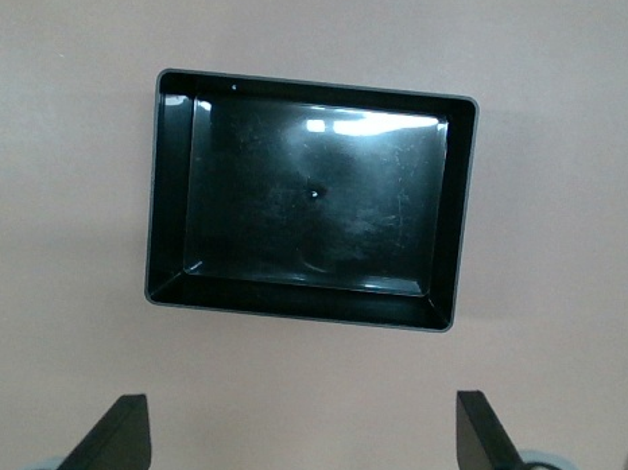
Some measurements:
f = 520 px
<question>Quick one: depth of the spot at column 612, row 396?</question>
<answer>Looks like 63.5 cm.</answer>
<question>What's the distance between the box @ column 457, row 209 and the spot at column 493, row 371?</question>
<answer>approx 22.5 cm</answer>
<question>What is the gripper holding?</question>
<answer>Nothing</answer>
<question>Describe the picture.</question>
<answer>An empty black rectangular plastic tray sits on a plain beige surface, with two dark gripper fingers visible at the bottom edge.</answer>
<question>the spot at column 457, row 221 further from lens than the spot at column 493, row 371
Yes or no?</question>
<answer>no</answer>
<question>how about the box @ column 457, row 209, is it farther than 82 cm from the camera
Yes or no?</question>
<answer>no</answer>
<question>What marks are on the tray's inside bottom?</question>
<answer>Light scratches and scuffs</answer>
